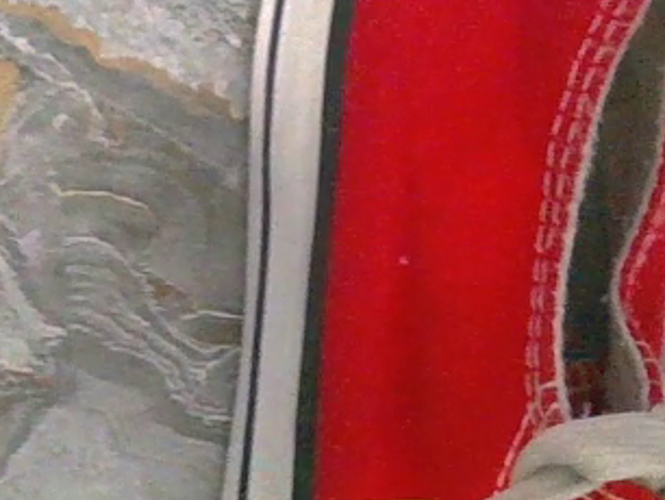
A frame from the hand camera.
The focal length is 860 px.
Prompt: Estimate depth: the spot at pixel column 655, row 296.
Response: 12.7 cm

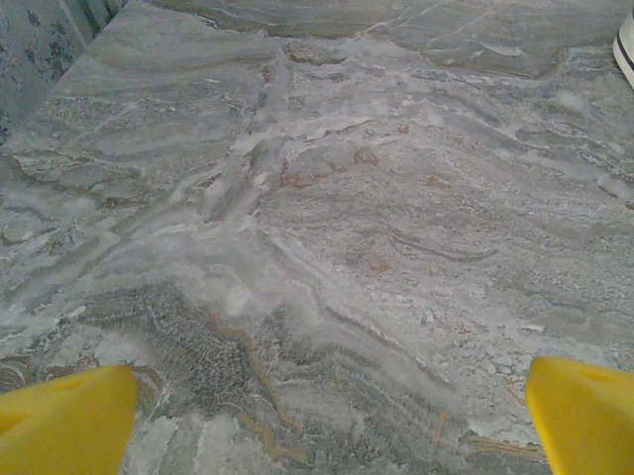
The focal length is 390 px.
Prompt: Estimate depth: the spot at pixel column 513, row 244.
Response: 18.3 cm

